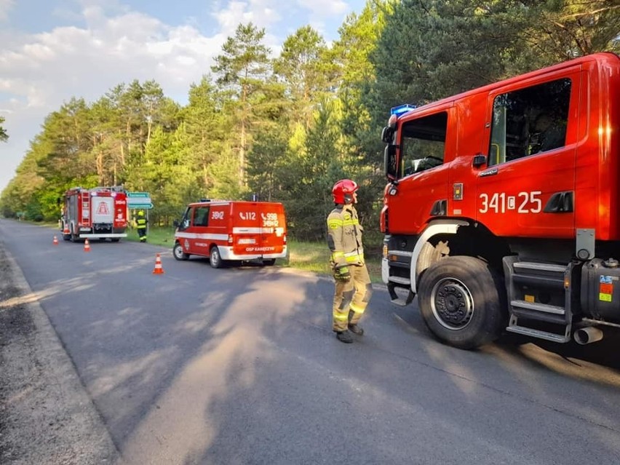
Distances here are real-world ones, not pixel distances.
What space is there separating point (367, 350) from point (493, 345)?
156 centimetres

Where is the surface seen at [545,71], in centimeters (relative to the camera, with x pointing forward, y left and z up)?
(448, -240, 164)

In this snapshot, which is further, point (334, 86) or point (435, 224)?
point (334, 86)

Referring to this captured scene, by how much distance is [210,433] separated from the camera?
10.7 feet

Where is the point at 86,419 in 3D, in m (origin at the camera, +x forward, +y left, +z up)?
(3.51, 1.78, -1.49)

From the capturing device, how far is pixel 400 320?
657 cm

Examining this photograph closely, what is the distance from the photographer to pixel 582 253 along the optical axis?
4.02 m

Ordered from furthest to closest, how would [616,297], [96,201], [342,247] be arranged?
[96,201], [342,247], [616,297]

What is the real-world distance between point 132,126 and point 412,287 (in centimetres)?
5610

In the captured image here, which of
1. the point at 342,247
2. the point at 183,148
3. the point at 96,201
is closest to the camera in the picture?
the point at 342,247

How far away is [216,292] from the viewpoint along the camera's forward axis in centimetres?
891

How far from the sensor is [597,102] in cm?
402

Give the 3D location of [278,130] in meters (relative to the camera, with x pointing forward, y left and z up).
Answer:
(25.19, 1.81, 5.84)

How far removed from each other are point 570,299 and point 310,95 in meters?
34.7

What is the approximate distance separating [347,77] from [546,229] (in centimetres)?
2848

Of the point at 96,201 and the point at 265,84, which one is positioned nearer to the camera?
the point at 96,201

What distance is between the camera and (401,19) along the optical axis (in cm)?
1242

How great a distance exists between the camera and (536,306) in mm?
4363

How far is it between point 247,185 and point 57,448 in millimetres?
22918

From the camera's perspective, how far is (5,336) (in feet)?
19.4

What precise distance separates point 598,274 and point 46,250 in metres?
20.9

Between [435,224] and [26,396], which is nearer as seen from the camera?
[26,396]

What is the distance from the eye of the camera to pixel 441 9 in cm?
1014
